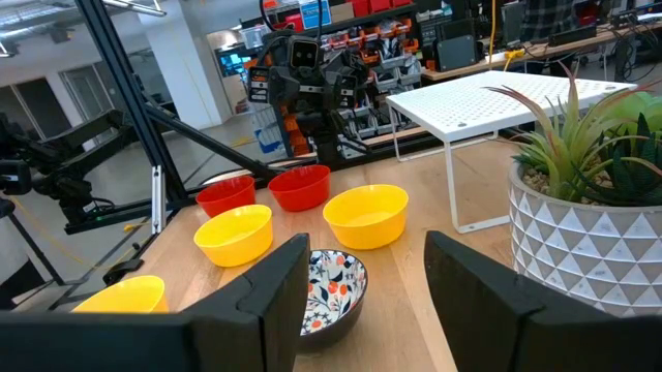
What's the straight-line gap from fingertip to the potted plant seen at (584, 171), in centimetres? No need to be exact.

20 centimetres

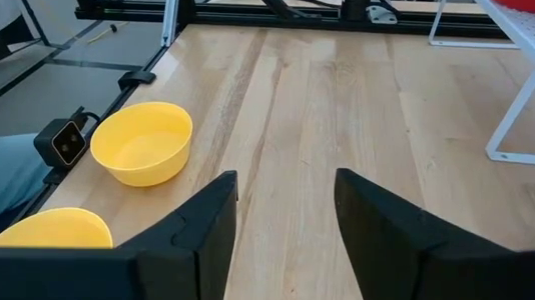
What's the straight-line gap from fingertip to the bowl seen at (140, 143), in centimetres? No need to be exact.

36 centimetres

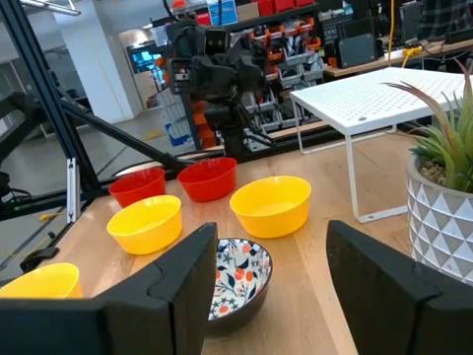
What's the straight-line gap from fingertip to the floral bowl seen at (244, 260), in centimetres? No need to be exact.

24 centimetres

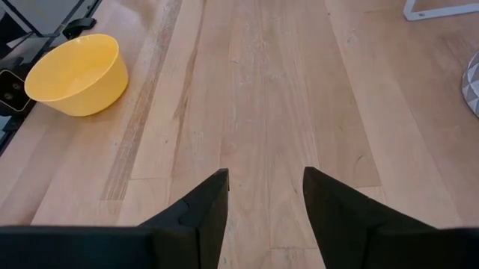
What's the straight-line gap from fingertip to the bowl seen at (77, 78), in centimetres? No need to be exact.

35 centimetres

